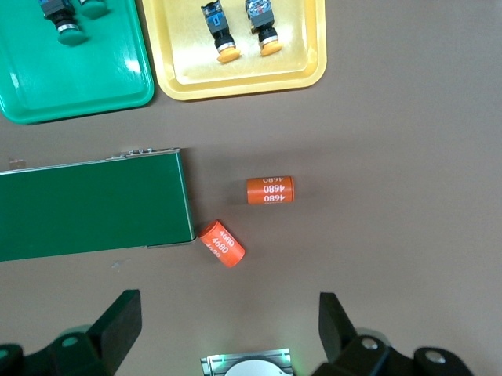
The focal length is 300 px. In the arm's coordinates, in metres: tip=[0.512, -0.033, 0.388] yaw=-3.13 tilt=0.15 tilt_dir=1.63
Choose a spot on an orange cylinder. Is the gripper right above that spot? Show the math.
Orange cylinder: at (216, 238)
Spot straight below the gripper: (242, 165)
Gap right in the image ≈ -0.048 m
Gap up in the image ≈ -0.124 m
Image right, in the arm's axes = (cos(yaw), sin(yaw)) = (cos(-3.13), sin(-3.13)) = (-1.000, -0.012)
Image up, in the arm's axes = (-sin(yaw), cos(yaw)) = (0.012, -1.000)
Move = gap right × image right + gap up × image up = -0.048 × (-1.000, -0.012) + (-0.124) × (0.012, -1.000) = (0.047, 0.125) m
Target = tip + move = (0.512, -0.033) + (0.047, 0.125) = (0.559, 0.092) m
Length of the move = √(0.047² + 0.125²) = 0.134 m
Lined up (within 0.02 m)? 0.134 ≥ 0.02, so no
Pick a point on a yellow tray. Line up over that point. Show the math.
Yellow tray: at (190, 74)
Spot straight below the gripper: (242, 165)
Gap right in the image ≈ -0.082 m
Gap up in the image ≈ 0.155 m
Image right, in the arm's axes = (cos(yaw), sin(yaw)) = (cos(-3.13), sin(-3.13)) = (-1.000, -0.012)
Image up, in the arm's axes = (-sin(yaw), cos(yaw)) = (0.012, -1.000)
Move = gap right × image right + gap up × image up = -0.082 × (-1.000, -0.012) + 0.155 × (0.012, -1.000) = (0.084, -0.154) m
Target = tip + move = (0.512, -0.033) + (0.084, -0.154) = (0.596, -0.187) m
Length of the move = √(0.084² + (-0.154)²) = 0.175 m
Lined up already (within 0.02 m)? 0.175 ≥ 0.02, so no
